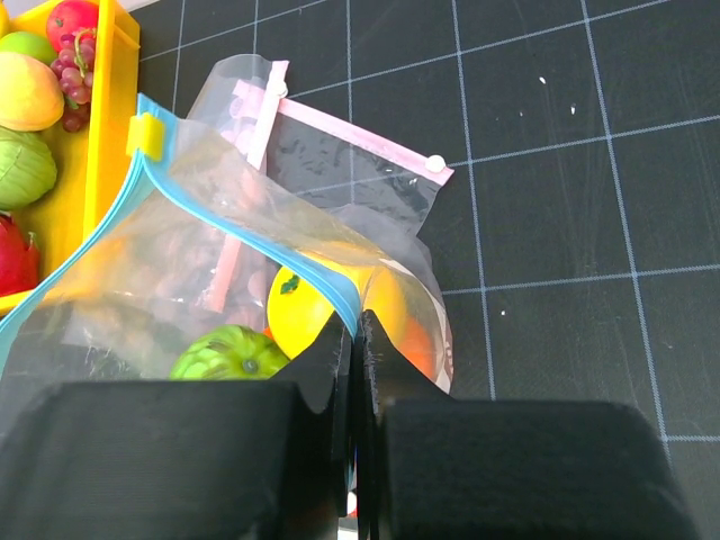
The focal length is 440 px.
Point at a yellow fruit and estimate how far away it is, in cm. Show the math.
Position in the image: (30, 96)
Edge pixels: (32, 57), (32, 131)
Apparent size = 131 - 57 = 74 px
True size: about 7.4 cm
Distance = focal length * true size / apparent size = 440 * 7.4 / 74 = 44.0 cm
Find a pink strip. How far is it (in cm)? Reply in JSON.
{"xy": [271, 100], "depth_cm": 43.8}
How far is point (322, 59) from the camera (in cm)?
44.1
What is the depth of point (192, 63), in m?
0.502
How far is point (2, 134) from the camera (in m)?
0.468
